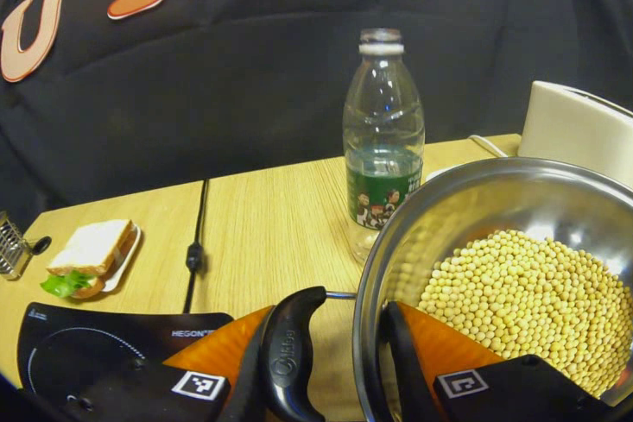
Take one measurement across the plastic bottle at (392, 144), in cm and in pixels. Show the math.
True size ≈ 5.4 cm
Edge pixels: (344, 144), (422, 144)
Size in the image = 422 - 344 = 78 px
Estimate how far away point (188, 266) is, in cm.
23.7
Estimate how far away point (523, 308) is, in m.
0.14
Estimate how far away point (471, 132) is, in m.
0.53
